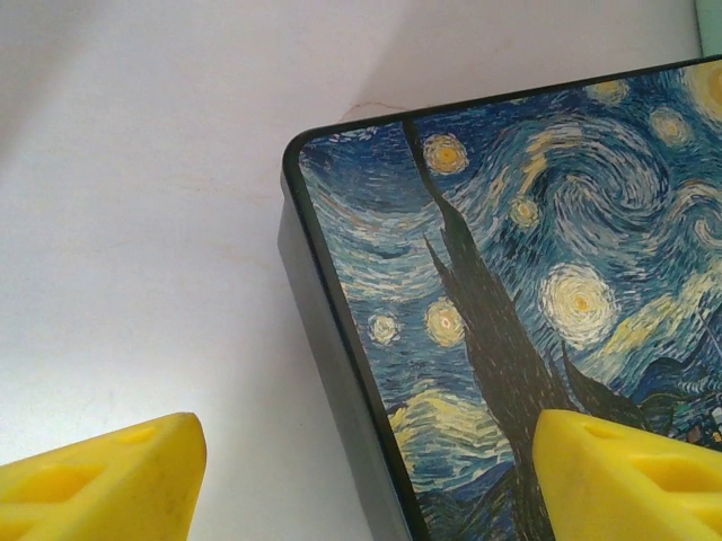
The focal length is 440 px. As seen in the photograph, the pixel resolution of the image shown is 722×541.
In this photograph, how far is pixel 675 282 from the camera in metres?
0.178

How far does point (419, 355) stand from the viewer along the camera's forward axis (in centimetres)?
14.9

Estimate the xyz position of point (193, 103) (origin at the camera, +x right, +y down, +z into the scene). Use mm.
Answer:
(-91, -90, 239)

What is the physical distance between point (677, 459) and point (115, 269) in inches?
8.60

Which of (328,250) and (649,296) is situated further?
(649,296)

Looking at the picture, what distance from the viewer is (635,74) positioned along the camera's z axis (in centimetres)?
20.1

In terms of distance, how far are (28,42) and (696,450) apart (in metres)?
0.312

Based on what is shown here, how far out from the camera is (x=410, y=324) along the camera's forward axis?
15.1cm

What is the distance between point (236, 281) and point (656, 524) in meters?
0.193

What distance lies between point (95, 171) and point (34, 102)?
0.048 m

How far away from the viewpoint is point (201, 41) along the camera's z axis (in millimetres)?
250

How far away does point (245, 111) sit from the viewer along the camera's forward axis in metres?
0.245

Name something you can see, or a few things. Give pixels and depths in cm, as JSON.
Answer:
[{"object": "starry-night box", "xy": [542, 283], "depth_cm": 16.7}]

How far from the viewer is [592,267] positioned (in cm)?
17.3

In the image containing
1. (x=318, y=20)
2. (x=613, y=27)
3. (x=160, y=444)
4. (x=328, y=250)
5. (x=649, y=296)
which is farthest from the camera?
(x=613, y=27)

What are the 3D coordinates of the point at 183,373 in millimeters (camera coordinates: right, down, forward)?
(-82, 49, 203)

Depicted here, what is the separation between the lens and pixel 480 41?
0.300 meters

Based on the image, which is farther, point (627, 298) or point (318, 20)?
point (318, 20)
